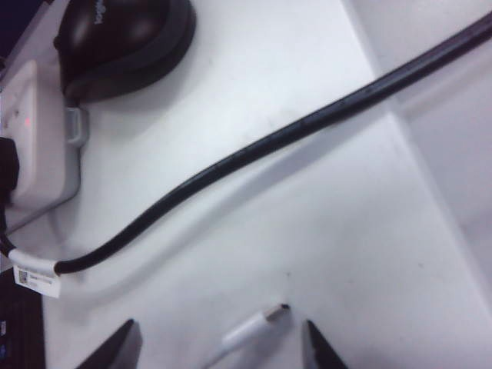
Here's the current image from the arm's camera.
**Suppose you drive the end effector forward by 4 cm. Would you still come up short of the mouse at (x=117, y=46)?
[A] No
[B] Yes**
B

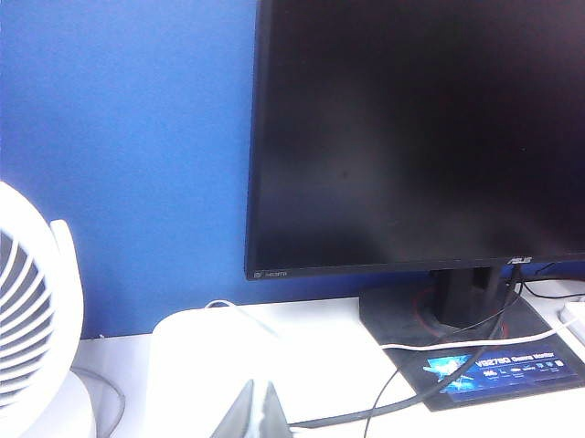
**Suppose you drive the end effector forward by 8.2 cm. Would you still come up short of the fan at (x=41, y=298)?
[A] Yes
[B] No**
A

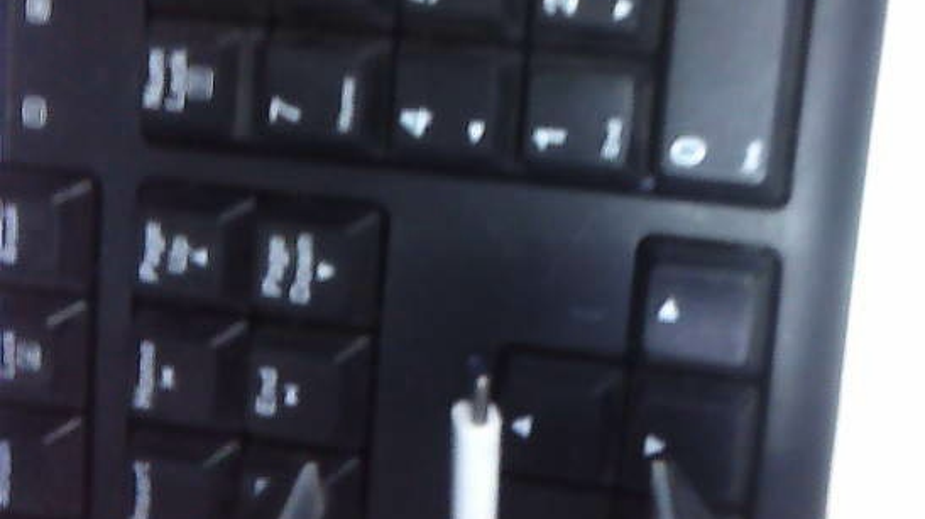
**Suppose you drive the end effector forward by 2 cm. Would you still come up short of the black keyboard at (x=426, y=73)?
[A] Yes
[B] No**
A

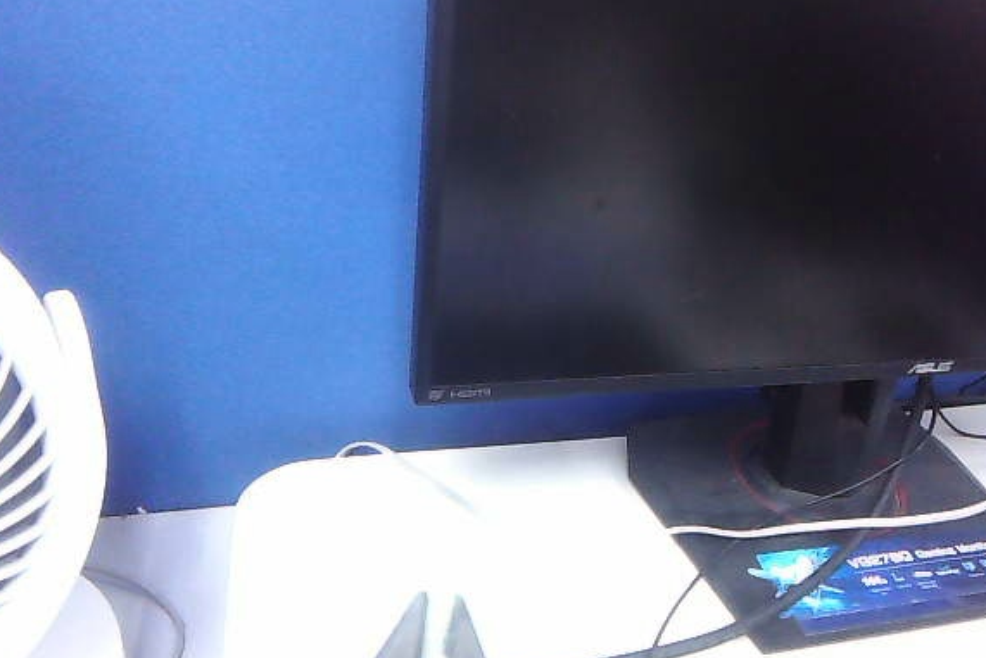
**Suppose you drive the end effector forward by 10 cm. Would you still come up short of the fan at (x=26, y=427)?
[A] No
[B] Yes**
B

